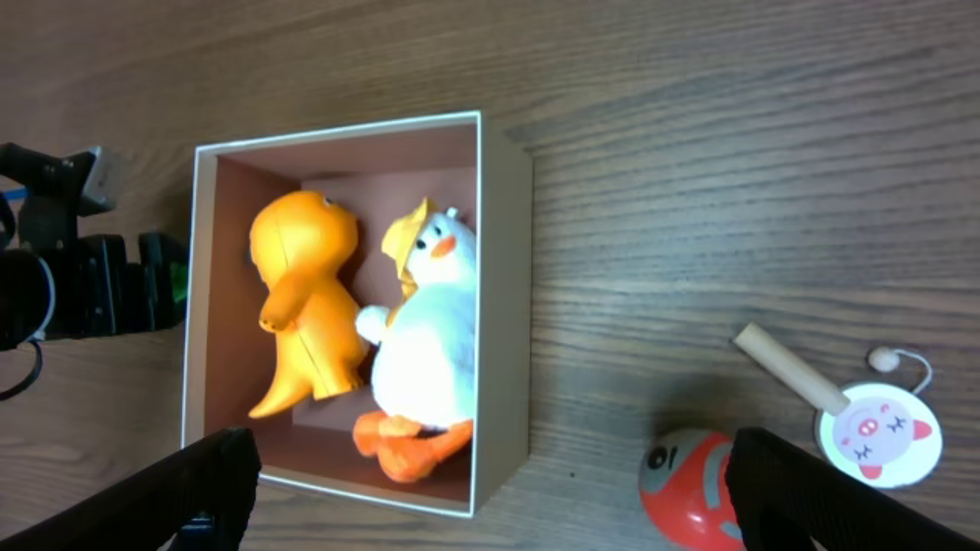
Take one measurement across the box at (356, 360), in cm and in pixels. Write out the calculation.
Physical size ≈ 19.5 cm
Edge pixels: (353, 497), (362, 125)
Size in the image = √((362 - 353)² + (497 - 125)²) = 372 px
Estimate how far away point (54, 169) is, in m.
0.326
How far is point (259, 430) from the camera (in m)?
0.348
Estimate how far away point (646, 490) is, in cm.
24.0
